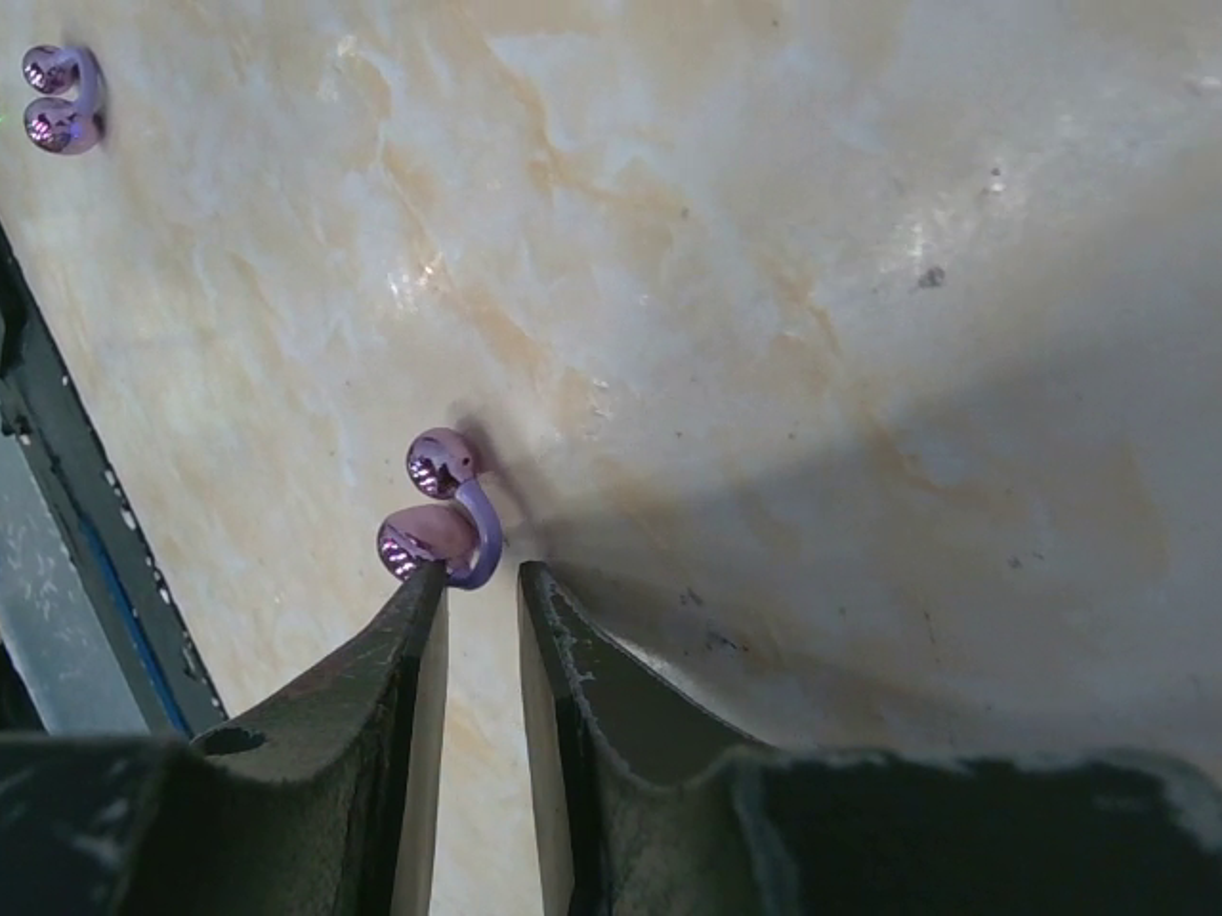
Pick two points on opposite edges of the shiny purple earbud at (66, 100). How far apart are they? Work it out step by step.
True span ≈ 1.7 cm
Edge pixels: (35, 100), (98, 100)
Span in pixels = 98 - 35 = 63 px
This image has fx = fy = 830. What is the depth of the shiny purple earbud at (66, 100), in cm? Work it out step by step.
Depth = focal length · true span / span in pixels = 830 · 1.7 / 63 = 22.4 cm
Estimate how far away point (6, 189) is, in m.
0.316
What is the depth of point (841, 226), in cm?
8.9
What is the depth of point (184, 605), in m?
0.325
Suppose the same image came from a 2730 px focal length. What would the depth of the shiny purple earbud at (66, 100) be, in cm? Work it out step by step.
Depth = focal length · true span / span in pixels = 2730 · 1.7 / 63 = 73.7 cm
